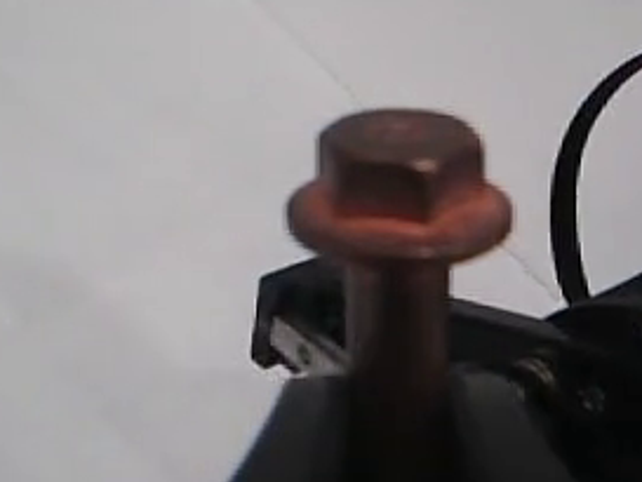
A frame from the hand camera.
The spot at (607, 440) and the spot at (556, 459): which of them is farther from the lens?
the spot at (607, 440)

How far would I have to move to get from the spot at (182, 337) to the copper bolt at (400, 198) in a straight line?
407mm

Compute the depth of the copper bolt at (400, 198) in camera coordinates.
96mm

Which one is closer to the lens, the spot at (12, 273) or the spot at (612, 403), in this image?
the spot at (612, 403)

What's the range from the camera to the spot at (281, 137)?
661mm

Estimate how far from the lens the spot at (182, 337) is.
496mm

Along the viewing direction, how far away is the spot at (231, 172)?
606mm

